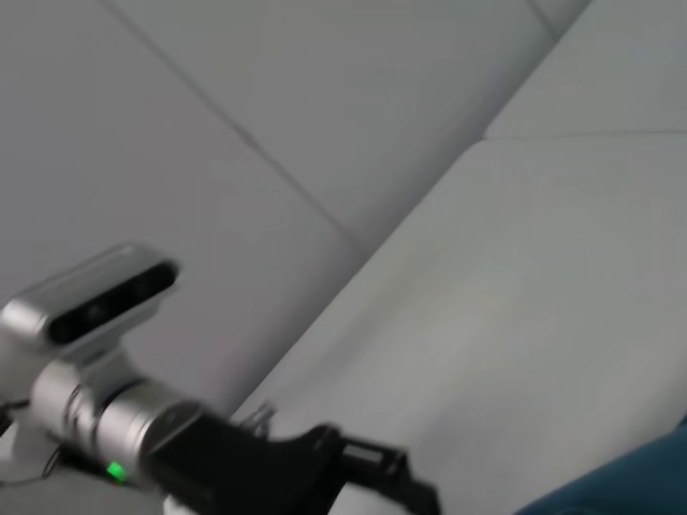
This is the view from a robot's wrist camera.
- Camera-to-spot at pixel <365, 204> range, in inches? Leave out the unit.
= 33.9
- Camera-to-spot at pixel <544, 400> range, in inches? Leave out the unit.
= 17.4
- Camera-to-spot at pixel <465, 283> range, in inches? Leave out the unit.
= 24.3
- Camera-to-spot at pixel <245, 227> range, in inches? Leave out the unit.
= 32.2
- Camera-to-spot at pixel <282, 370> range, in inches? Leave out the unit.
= 30.7
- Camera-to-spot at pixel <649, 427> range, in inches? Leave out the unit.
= 14.6
